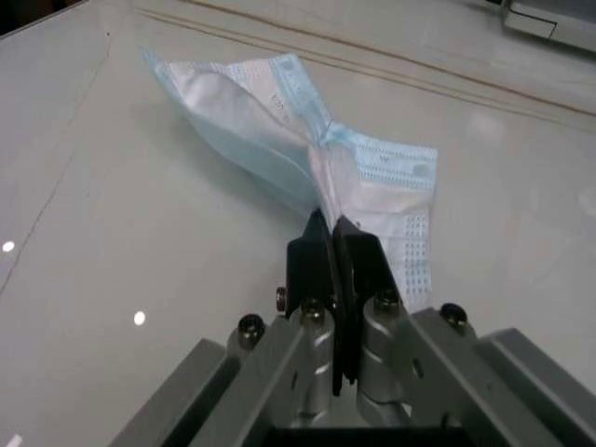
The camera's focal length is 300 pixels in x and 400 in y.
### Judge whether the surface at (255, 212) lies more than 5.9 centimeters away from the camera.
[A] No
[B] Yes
B

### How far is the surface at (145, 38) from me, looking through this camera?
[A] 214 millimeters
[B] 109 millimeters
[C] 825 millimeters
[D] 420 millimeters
A

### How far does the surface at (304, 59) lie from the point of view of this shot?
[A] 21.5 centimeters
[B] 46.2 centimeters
A

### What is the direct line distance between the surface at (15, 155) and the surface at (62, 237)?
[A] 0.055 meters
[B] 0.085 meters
A

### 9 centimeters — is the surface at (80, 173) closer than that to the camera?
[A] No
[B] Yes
A

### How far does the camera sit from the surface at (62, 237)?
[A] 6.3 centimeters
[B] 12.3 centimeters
B

